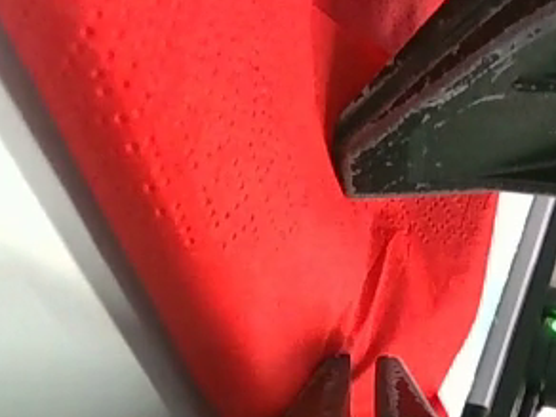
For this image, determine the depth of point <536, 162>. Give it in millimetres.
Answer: 128
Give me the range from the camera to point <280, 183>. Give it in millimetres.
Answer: 110
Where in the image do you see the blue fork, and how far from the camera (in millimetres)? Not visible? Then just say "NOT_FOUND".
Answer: NOT_FOUND
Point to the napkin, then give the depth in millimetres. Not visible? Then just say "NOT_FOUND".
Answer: <168, 105>, 85 millimeters
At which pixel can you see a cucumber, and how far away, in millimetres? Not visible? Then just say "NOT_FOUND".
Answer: NOT_FOUND
